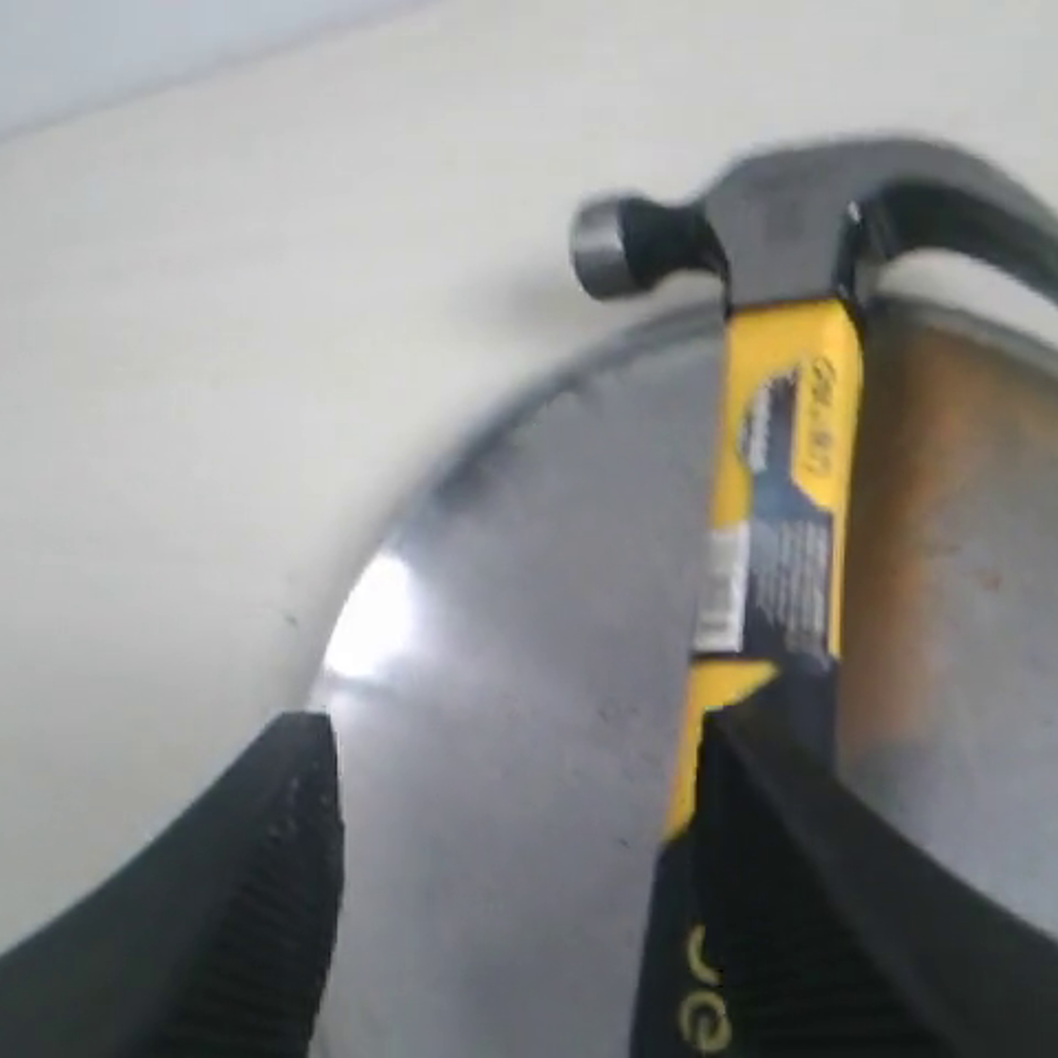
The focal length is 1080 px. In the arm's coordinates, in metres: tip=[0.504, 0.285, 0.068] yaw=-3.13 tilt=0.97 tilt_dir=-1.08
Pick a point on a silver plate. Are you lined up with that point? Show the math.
Silver plate: at (1028, 726)
Going straight down, the gripper lands at: (823, 893)
Gap right in the image: about 0.039 m
Gap up in the image: about 0.026 m
Image right, in the arm's axes = (cos(yaw), sin(yaw)) = (cos(-3.13), sin(-3.13)) = (-1.000, -0.012)
Image up, in the arm's axes = (-sin(yaw), cos(yaw)) = (0.012, -1.000)
Move = gap right * image right + gap up * image up = 0.039 * (-1.000, -0.012) + 0.026 * (0.012, -1.000) = (-0.039, -0.026) m
Goal = tip + move = (0.504, 0.285) + (-0.039, -0.026) = (0.465, 0.259) m
Length of the move = sqrt((-0.039)^2 + (-0.026)^2) = 0.047 m
Lined up (within 0.02 m)? 0.047 >= 0.02, so no
